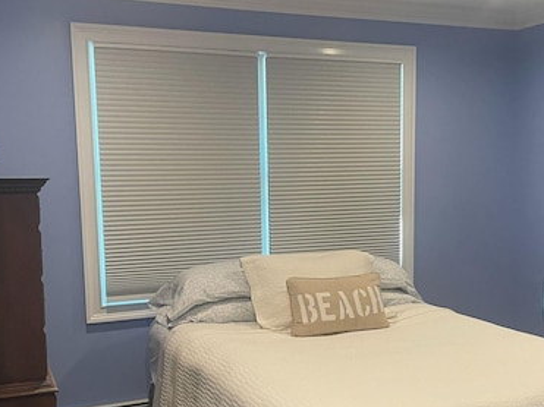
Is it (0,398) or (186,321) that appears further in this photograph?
(186,321)

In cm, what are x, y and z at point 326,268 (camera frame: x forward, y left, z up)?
(335, -27, -32)

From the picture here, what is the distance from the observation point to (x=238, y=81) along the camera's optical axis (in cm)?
384

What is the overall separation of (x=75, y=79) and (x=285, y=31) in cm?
119

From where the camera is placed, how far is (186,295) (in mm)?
3275

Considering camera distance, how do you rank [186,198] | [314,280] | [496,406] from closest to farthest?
[496,406] < [314,280] < [186,198]

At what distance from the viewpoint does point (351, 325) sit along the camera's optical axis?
3.05m

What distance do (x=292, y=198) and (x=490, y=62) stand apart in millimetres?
1638

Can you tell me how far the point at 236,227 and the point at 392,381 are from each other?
1767 millimetres

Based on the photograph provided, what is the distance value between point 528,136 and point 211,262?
2.24 metres

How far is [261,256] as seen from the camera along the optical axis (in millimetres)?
3388

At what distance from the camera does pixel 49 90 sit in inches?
137

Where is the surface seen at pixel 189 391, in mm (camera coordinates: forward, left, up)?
(2769, 337, -772)

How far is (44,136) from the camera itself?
346 cm

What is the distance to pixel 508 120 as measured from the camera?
4.55 metres

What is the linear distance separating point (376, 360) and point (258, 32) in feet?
6.86

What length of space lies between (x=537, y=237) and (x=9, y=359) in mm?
3363

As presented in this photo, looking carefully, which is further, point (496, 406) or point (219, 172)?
point (219, 172)

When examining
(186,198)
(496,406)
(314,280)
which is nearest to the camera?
(496,406)

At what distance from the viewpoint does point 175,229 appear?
3721 mm

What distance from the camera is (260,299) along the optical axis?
321 cm

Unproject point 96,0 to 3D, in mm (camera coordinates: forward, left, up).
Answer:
(3527, 874, 1005)

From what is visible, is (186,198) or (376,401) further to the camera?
(186,198)
